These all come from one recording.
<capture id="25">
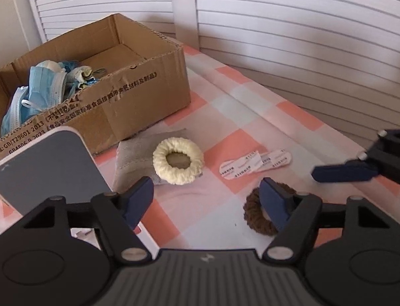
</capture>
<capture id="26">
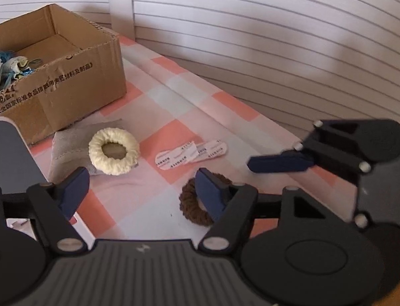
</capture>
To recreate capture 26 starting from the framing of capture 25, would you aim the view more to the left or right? Right.
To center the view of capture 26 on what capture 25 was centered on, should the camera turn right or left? Left.
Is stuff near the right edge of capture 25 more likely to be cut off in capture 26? No.
